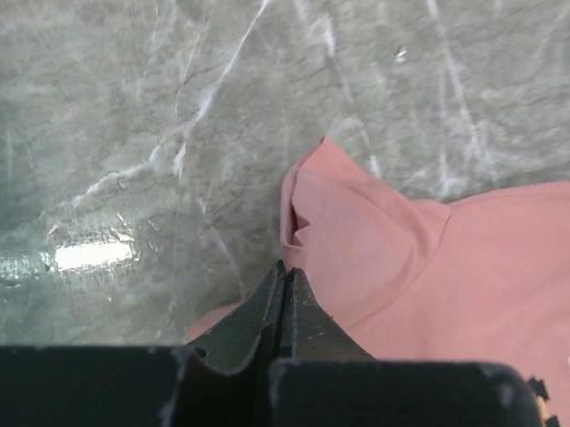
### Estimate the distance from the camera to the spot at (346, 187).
Roughly 297 mm.

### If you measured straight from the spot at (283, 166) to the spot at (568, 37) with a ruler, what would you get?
Roughly 309 mm.

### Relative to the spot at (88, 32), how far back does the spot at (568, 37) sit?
Roughly 115 mm.

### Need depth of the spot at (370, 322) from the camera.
Roughly 306 mm.

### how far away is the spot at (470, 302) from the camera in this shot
Roughly 331 mm.

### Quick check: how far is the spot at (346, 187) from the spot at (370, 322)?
Roughly 100 mm.

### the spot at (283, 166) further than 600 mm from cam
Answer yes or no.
No.

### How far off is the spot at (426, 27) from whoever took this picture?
Roughly 342 mm.

